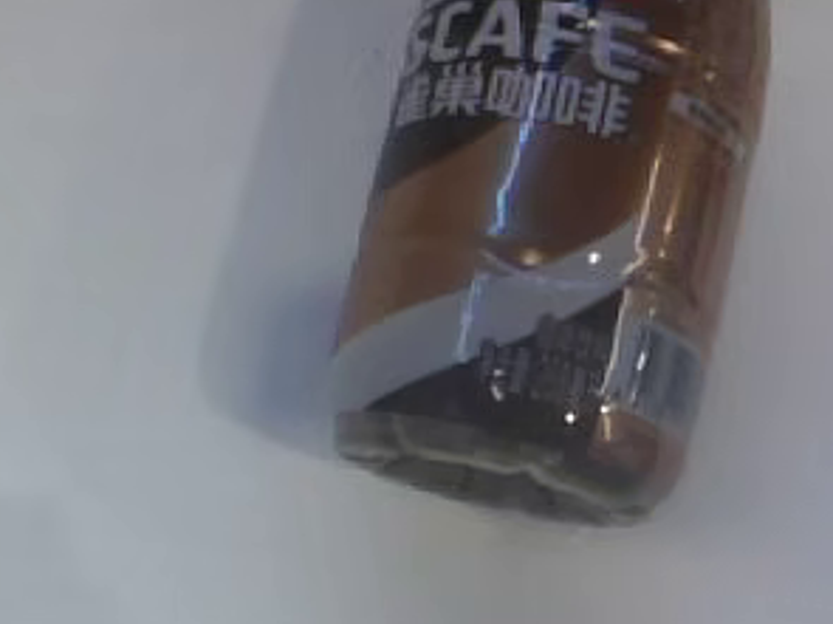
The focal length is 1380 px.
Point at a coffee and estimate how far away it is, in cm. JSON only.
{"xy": [543, 184], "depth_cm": 19.4}
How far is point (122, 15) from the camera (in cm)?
24.7
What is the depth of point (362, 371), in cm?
20.0
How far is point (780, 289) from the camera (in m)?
0.260
